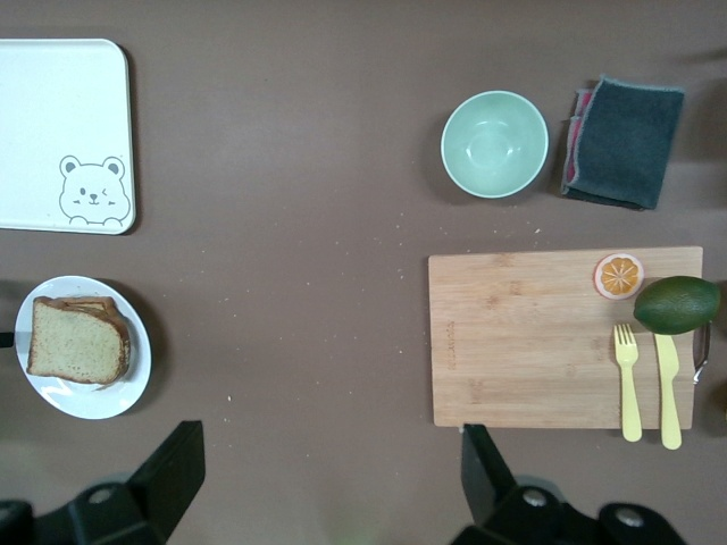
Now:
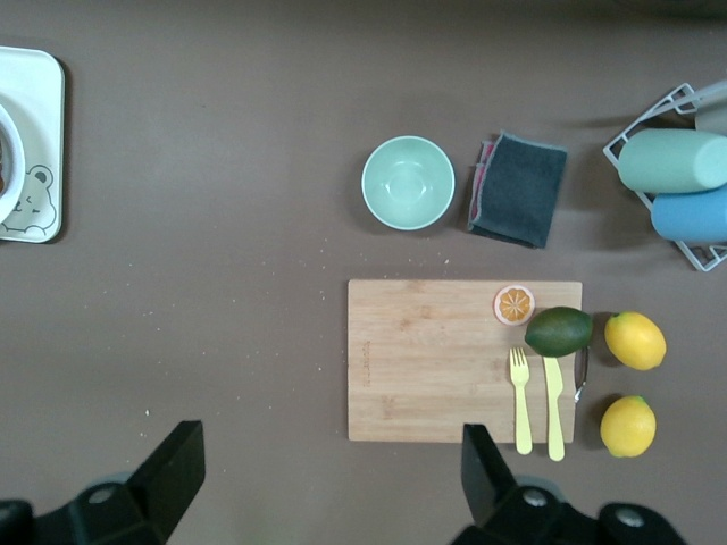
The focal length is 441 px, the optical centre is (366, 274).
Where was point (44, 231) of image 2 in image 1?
[121, 222]
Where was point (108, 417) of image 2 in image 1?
[193, 402]
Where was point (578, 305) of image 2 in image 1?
[698, 274]
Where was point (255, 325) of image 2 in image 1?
[331, 308]
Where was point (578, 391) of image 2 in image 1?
[698, 371]
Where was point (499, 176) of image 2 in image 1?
[599, 129]
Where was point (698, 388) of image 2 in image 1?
out of view
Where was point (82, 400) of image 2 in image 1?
[168, 386]
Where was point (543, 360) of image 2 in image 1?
[654, 337]
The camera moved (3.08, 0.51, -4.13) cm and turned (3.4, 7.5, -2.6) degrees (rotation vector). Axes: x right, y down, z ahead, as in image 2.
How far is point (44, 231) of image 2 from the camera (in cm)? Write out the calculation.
Same point in image 1: (121, 222)
Lens distortion: small
With the camera's turn undone = (121, 222) rotated by (-3.4, -7.5, 2.6) degrees = (43, 232)
Parallax in x = 43 - 44 = -1 px, too small to triangulate
Estimated depth ≈ 63.4 cm
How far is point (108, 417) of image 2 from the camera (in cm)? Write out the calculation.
Same point in image 1: (193, 402)
Lens distortion: small
With the camera's turn undone = (193, 402) rotated by (-3.4, -7.5, 2.6) degrees = (111, 430)
Parallax in y = 430 - 417 = 13 px
Pixels from centre = 430 - 274 = 156 px
Depth = (focal length * move down - pixels from centre * move ahead) / parallax = (441 * 0.51 - 156 * (-4.13)) / 13 = (224.91 - (-644.28)) / 13 = 869.19 / 13 = 66.9 cm
